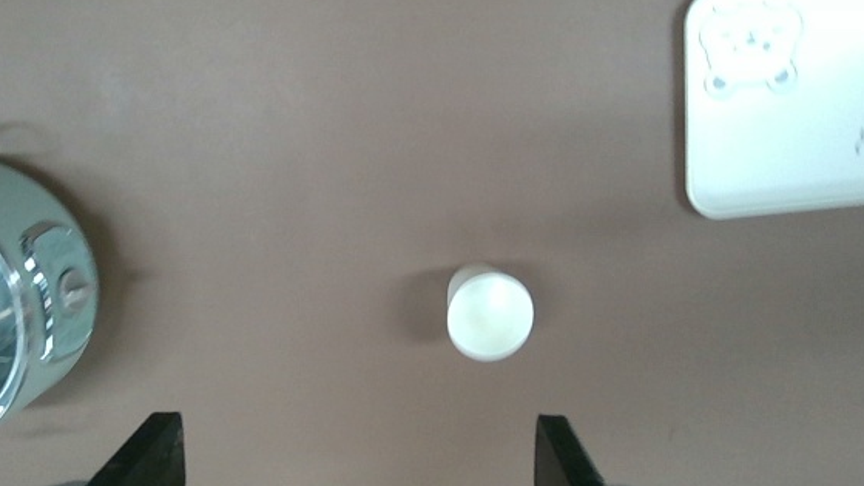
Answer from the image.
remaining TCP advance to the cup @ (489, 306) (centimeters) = 38.3
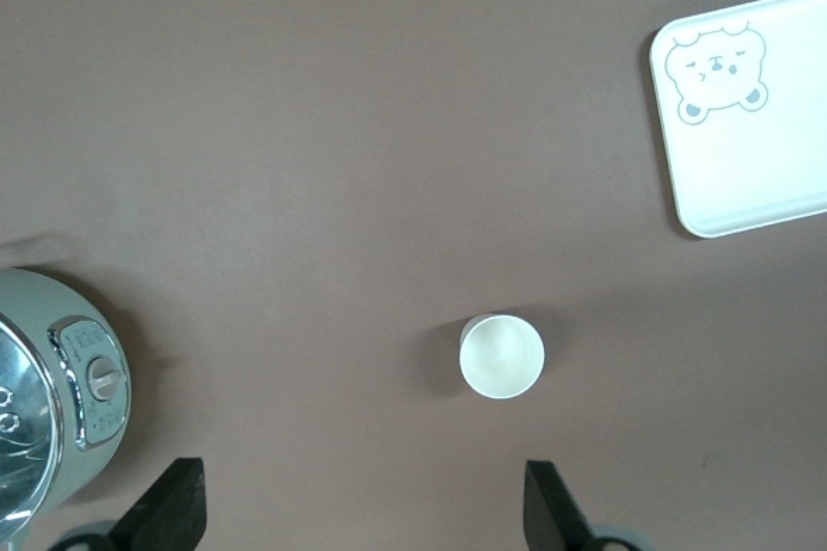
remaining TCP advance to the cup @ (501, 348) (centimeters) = 35.2
